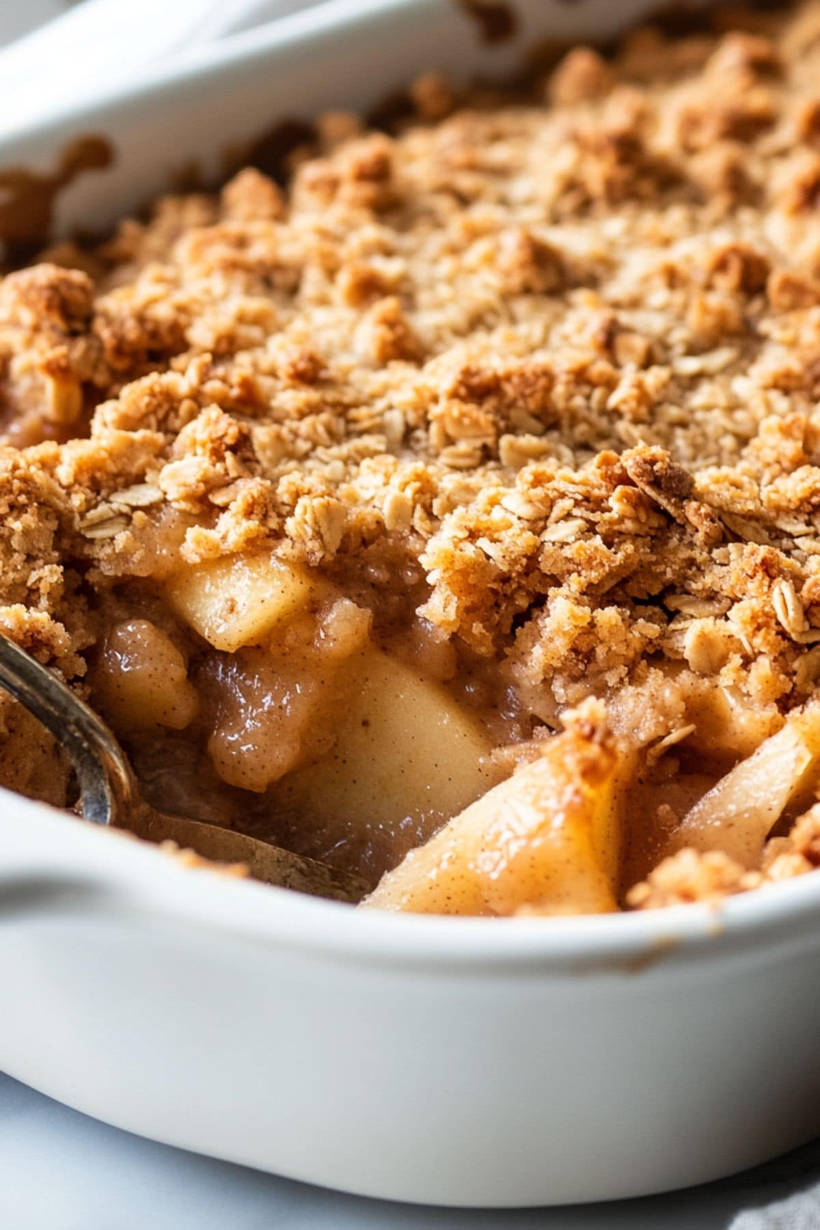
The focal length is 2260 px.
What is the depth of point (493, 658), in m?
0.352
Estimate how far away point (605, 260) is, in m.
0.409
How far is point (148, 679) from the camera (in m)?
0.348
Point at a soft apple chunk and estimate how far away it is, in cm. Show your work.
Location: (526, 840)
Edges: (372, 907), (624, 769)
Apparent size = sqrt((624 - 372)^2 + (907 - 769)^2) = 287 px
Physical size ≈ 4.0 cm
Distance from the camera = focal length * physical size / apparent size = 2260 * 4.0 / 287 = 31.5 cm
